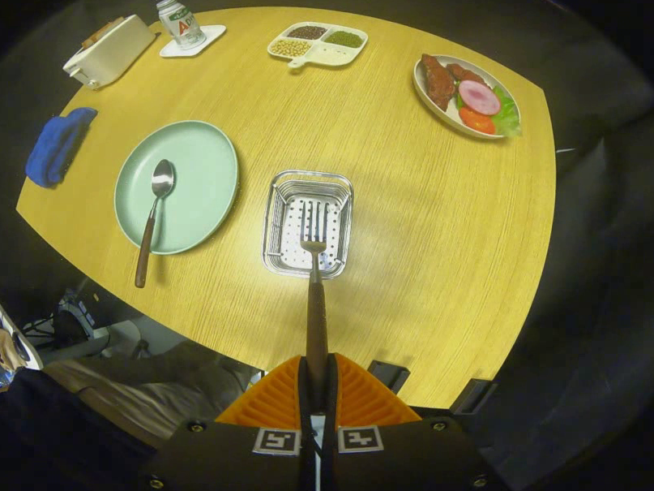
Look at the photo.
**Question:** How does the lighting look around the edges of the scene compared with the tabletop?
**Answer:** Darker at the edges

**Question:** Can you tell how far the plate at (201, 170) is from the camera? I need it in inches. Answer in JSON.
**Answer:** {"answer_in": 13.0}

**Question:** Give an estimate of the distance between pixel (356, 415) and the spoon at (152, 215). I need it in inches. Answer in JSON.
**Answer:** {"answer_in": 13.9}

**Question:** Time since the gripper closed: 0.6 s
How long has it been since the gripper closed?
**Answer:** 0.6 s

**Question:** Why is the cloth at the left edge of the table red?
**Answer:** The cloth is actually blue, not red.

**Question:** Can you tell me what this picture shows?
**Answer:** A gripper with orange fingers holds a fork over a metal basket on a light wooden table set with plates of food, a spoon, a can, a toaster and a blue cloth.

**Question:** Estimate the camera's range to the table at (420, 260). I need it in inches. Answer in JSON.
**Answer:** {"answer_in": 13.0}

